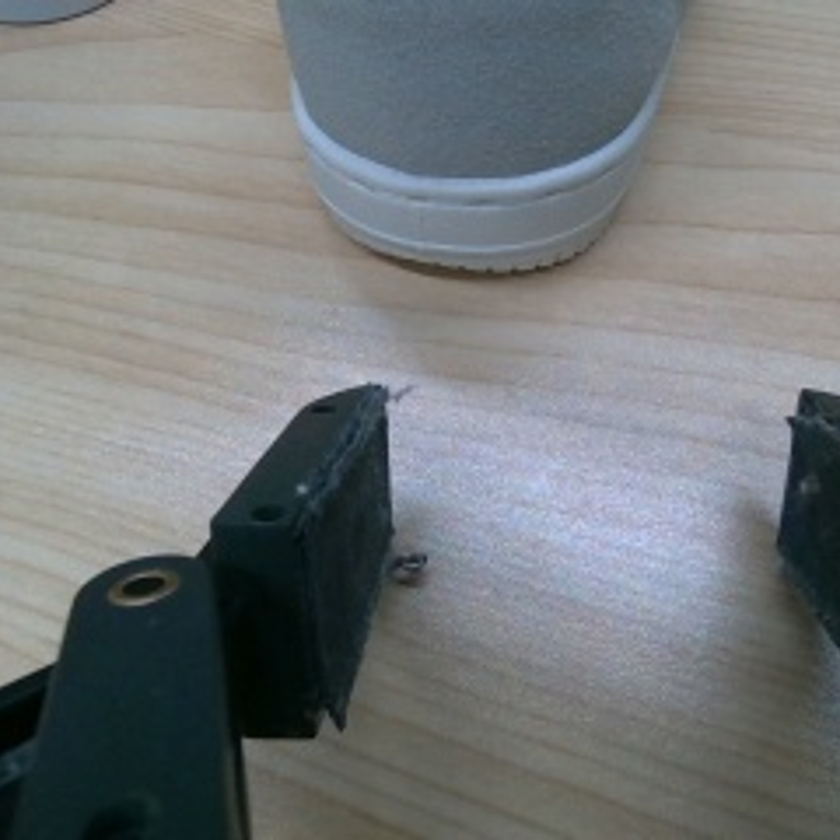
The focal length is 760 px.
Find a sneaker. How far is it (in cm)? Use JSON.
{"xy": [474, 103], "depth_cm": 10.0}
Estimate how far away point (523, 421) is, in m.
0.117
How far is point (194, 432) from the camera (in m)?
0.115
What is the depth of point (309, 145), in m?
0.118
